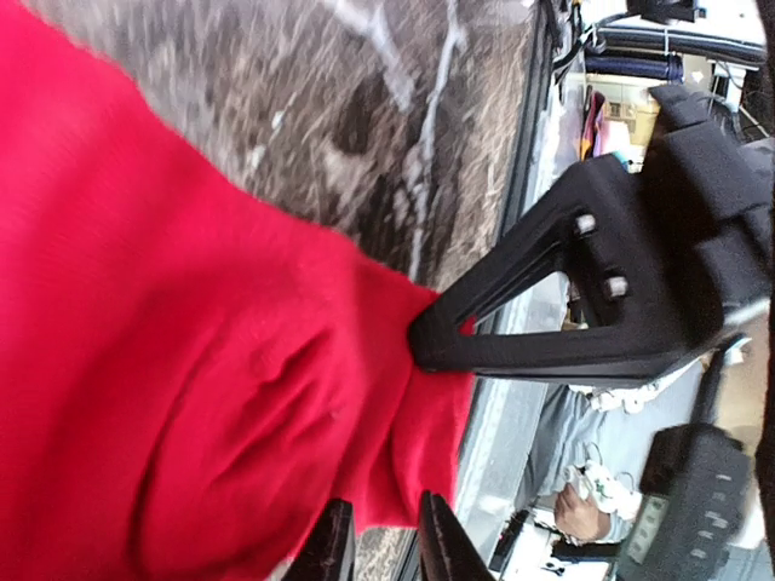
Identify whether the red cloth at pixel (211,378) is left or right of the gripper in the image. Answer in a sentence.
The red cloth at pixel (211,378) is positioned to the gripper's left.
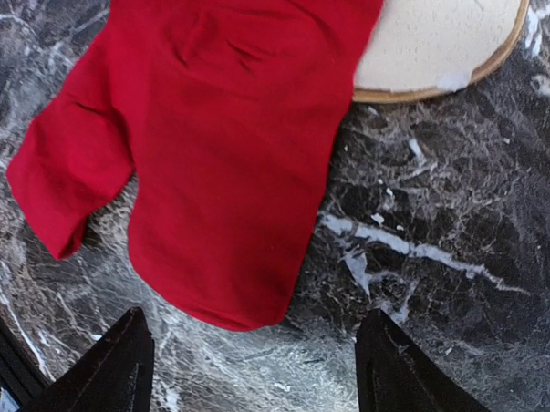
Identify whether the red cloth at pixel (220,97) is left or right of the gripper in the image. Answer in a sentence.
The red cloth at pixel (220,97) is positioned to the gripper's left.
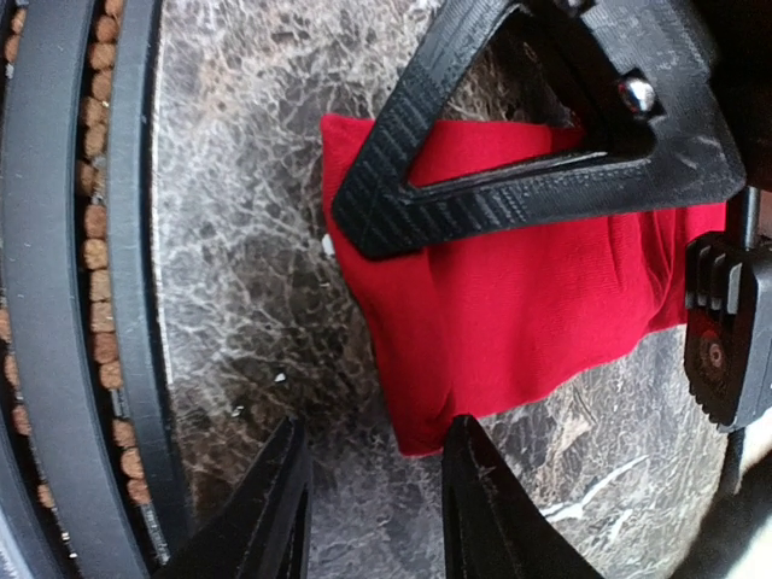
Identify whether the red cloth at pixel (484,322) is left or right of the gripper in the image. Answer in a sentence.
The red cloth at pixel (484,322) is positioned to the gripper's right.
